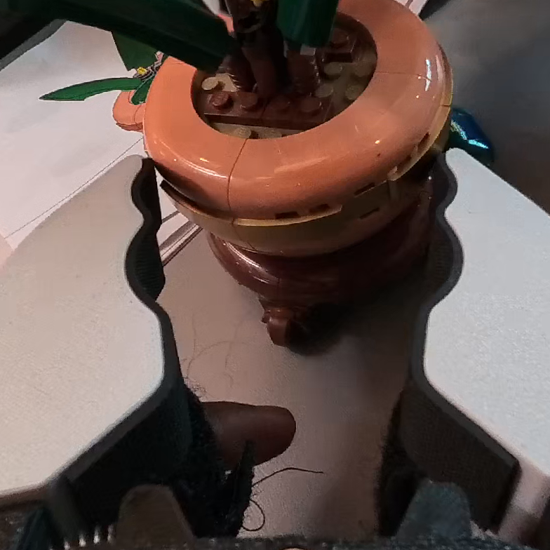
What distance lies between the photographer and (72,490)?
68 millimetres

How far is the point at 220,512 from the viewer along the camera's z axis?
0.156m

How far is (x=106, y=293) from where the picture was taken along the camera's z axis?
8.9 cm

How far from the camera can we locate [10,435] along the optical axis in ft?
0.234

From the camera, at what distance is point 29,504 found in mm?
66

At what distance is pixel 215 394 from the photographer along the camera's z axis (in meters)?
0.180

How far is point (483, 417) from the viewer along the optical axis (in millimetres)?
70

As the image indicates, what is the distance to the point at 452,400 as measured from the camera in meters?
0.072

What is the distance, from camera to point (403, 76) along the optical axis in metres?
0.125
